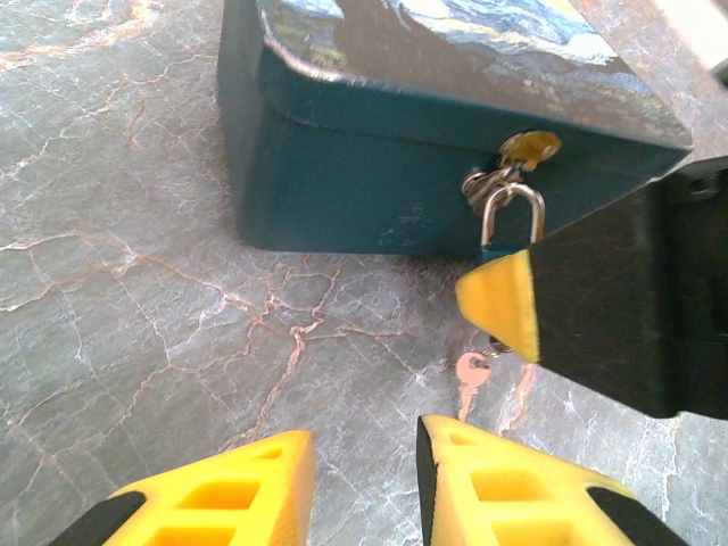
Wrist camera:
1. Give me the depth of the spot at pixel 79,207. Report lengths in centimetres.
16.3
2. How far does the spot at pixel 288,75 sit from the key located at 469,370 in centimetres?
14.1
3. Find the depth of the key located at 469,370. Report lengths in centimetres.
19.4
